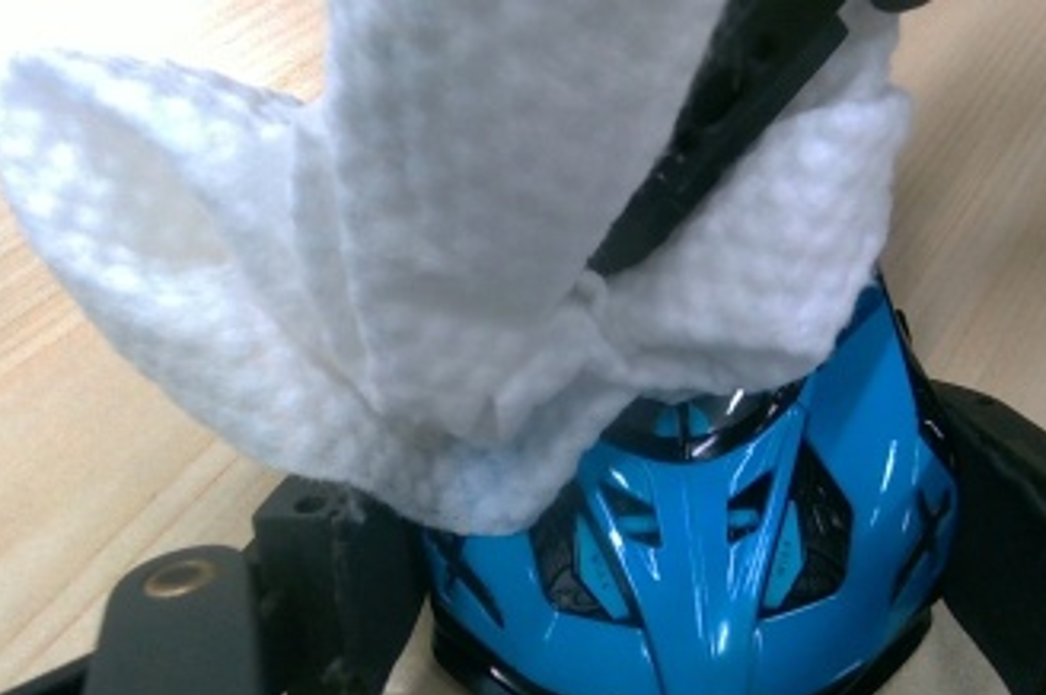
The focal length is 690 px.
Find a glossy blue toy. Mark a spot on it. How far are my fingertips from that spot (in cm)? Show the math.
Where the fingertips would meet: pixel (665, 429), depth ~ 11.4 cm
Glossy blue toy: pixel (706, 597), depth ~ 7.9 cm
Ahead = object depth - fingertip depth = 7.9 - 11.4 = -3.5 cm
Right of the fingertips ~ 0.2 cm
Down from the fingertips ~ 1.7 cm
Total distance = sqrt(ahead**2 + right**2 + down**2) = sqrt((-3.5)**2 + 0.2**2 + 1.7**2) = 3.9 cm
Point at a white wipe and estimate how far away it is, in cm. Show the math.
Pixel: (320, 253)
Edges: (52, 266), (872, 266)
Size in the image = 872 - 52 = 820 px
Actual size ~ 8.0 cm
Distance = focal length * actual size / size in the image = 690 * 8.0 / 820 = 6.7 cm
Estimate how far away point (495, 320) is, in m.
0.065
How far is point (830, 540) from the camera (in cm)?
7.8
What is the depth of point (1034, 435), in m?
0.073
